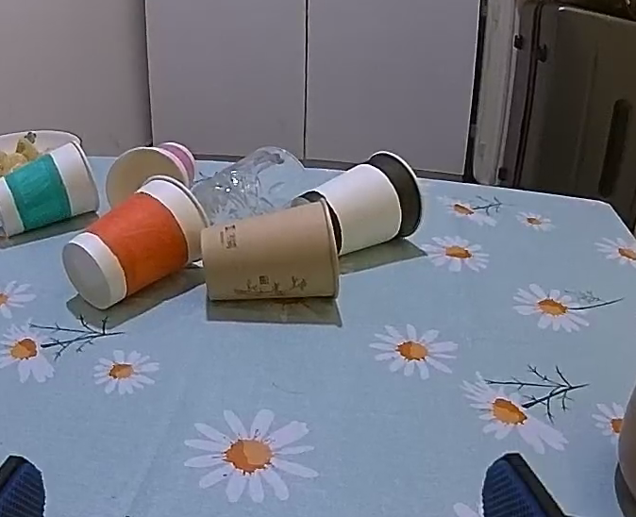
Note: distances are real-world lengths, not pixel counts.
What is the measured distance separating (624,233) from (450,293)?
26.2 centimetres

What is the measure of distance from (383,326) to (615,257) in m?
0.27

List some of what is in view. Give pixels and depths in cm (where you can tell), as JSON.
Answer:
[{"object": "teal-sleeved cup", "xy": [41, 191], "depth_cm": 47.5}, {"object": "brown paper cup", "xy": [271, 252], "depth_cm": 37.8}, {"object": "dark lid", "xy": [405, 192], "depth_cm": 46.4}, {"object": "clear glass", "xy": [250, 183]}, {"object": "pink cup", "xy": [148, 167]}, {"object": "orange-sleeved cup", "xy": [135, 241], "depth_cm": 38.3}]

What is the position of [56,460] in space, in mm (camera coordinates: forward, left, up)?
(263, 134, -103)

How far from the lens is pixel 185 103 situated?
69.86 inches

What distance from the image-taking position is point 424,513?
0.826ft

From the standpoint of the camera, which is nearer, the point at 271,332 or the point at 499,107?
the point at 271,332

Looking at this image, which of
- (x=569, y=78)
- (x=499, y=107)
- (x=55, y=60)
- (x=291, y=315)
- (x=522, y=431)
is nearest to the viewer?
(x=522, y=431)

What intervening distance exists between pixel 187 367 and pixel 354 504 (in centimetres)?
13.8

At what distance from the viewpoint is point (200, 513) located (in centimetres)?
24.4

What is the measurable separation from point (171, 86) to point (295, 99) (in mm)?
400

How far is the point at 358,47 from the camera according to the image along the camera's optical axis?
163.9 cm

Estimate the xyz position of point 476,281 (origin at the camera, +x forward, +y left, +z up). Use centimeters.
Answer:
(45.0, -12.6, -1.7)

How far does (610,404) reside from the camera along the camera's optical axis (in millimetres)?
323

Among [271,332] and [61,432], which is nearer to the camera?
[61,432]

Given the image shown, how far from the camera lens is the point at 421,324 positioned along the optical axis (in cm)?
39.4

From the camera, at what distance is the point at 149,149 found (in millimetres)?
480

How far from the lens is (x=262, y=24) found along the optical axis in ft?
5.37
